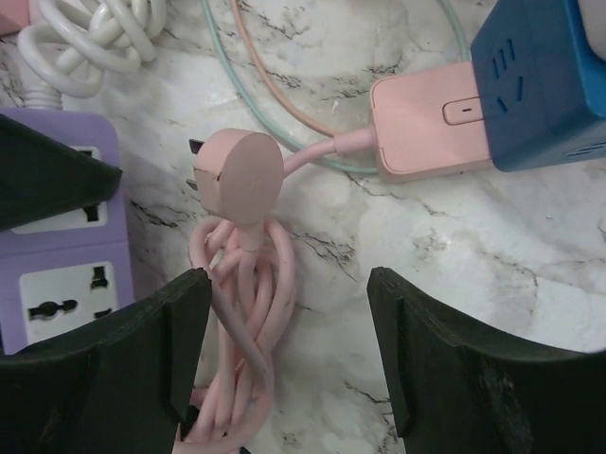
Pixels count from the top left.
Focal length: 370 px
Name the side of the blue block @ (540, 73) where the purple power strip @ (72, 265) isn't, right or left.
right

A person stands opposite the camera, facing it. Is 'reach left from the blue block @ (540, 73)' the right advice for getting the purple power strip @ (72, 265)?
no

